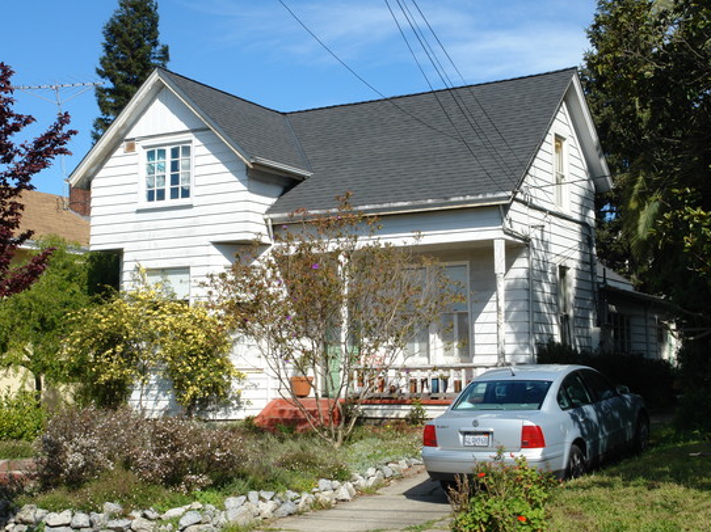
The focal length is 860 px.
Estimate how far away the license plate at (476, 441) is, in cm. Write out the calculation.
Opposite edges: (463, 440), (490, 440)
Actual size ≈ 32.1 cm
Apparent size = 490 − 463 = 27 px
Depth = focal length × actual size ÷ apparent size = 860 × 32.1 ÷ 27 = 1022.4 cm
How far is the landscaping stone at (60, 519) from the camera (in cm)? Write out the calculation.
Opposite edges: (43, 519), (72, 517)
Actual size ≈ 31.3 cm
Apparent size = √((72 − 43)² + (519 − 517)²) = 29 px
Depth = focal length × actual size ÷ apparent size = 860 × 31.3 ÷ 29 = 928.2 cm
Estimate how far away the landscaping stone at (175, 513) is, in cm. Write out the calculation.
Opposite edges: (161, 516), (187, 510)
Actual size ≈ 29.4 cm
Apparent size = √((187 − 161)² + (516 − 510)²) = 27 px
Depth = focal length × actual size ÷ apparent size = 860 × 29.4 ÷ 27 = 936.4 cm
